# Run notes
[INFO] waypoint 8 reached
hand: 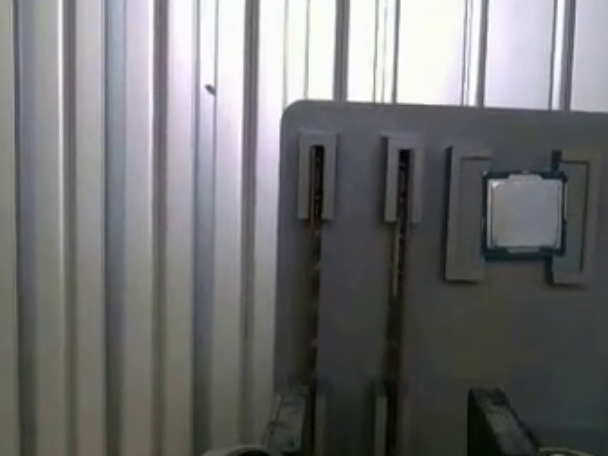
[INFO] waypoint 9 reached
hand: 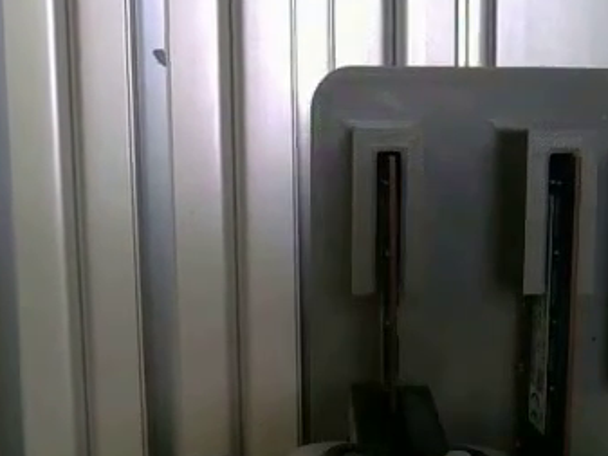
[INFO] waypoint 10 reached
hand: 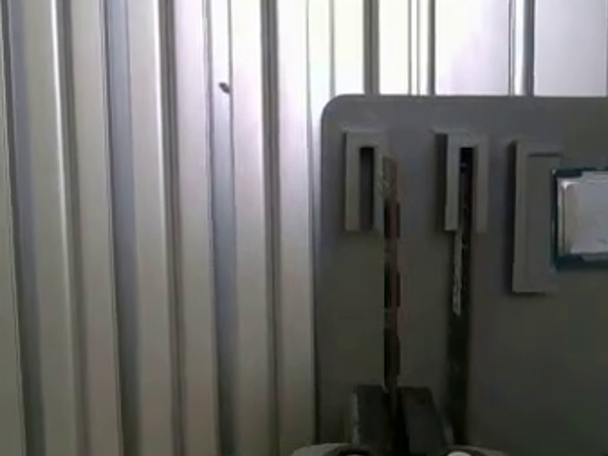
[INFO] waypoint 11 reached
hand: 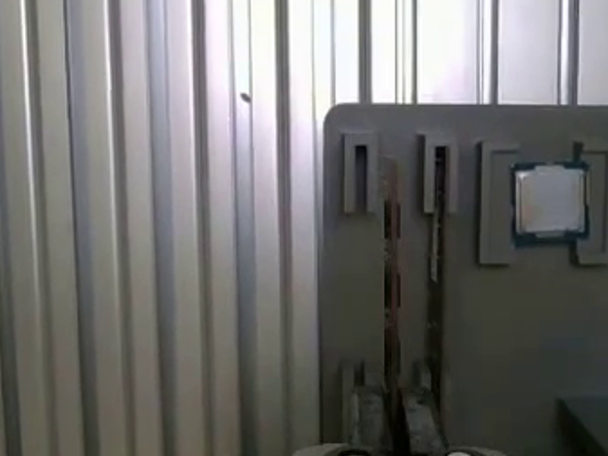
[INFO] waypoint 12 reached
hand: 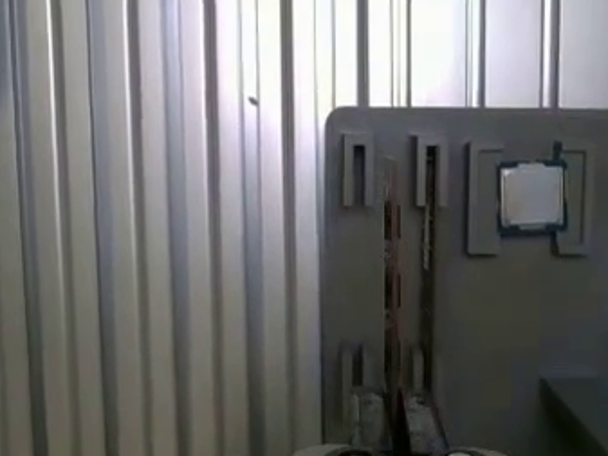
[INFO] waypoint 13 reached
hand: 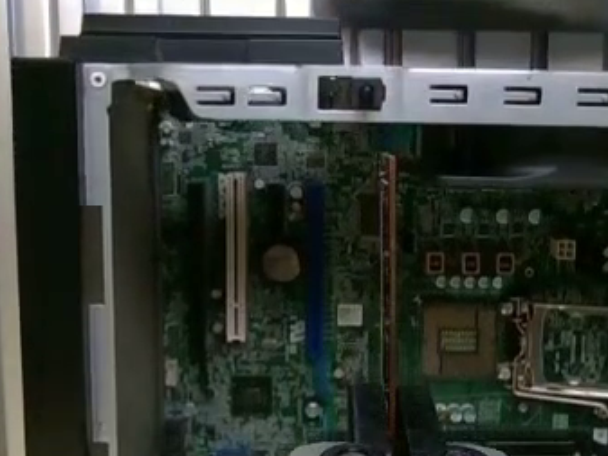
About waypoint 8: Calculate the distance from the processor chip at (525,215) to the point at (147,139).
0.169 m.
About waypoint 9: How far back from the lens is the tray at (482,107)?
0.163 m.
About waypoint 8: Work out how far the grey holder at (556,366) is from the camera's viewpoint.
0.319 m.
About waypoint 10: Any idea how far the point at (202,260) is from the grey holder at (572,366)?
0.152 m.
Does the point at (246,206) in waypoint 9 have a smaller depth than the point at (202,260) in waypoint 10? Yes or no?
Yes.
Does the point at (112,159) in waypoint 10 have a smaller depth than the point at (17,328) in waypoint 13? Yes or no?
Yes.
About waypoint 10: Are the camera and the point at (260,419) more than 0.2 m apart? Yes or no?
Yes.
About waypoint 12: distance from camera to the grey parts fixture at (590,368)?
0.374 m.
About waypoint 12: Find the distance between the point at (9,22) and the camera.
0.372 m.
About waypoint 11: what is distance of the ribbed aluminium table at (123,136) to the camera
0.346 m.
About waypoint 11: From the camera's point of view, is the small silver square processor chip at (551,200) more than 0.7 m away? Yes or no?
No.
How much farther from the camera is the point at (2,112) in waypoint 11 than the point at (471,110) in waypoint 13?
0.138 m.
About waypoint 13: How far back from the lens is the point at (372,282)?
0.378 m.
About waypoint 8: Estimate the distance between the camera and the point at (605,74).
0.310 m.
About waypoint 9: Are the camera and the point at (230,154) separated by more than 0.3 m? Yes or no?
No.
